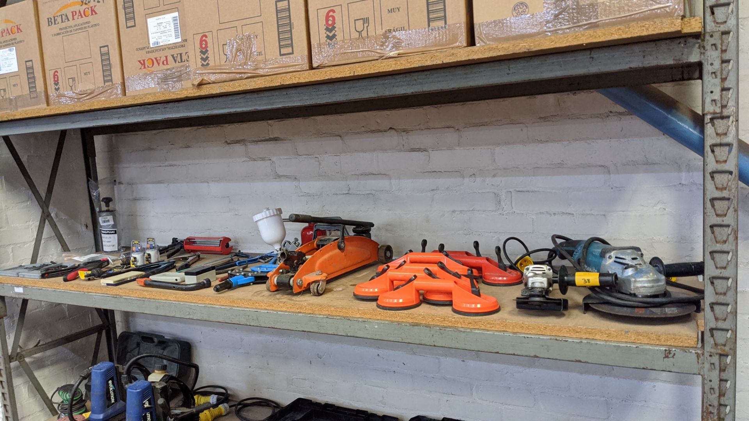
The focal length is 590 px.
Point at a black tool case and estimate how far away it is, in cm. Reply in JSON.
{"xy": [154, 347], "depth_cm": 260.0}
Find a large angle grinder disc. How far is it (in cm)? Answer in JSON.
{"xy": [643, 311], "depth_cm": 128.7}
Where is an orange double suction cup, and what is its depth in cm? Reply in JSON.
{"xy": [442, 285], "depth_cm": 147.6}
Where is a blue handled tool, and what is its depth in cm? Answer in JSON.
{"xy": [235, 282], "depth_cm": 174.8}
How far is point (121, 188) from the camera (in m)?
2.69
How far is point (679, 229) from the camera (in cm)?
173.7
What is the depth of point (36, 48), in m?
1.91
